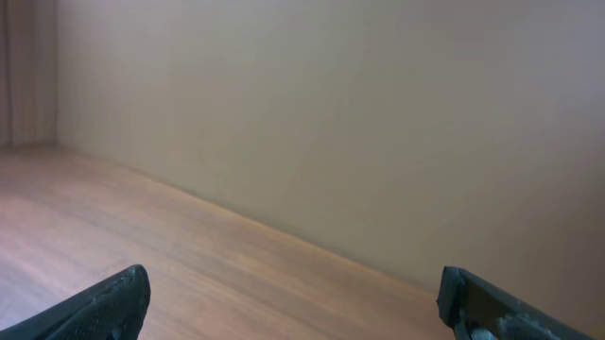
* **depth diff the surface at (x=403, y=273) - the surface at (x=502, y=131):** 4.7 inches
* **the surface at (x=563, y=320) distance from the surface at (x=491, y=129):** 14.8 inches
* **camera range to the surface at (x=563, y=320):** 21.8 inches
* **dist the surface at (x=445, y=93) to the surface at (x=516, y=166):** 7.0 inches
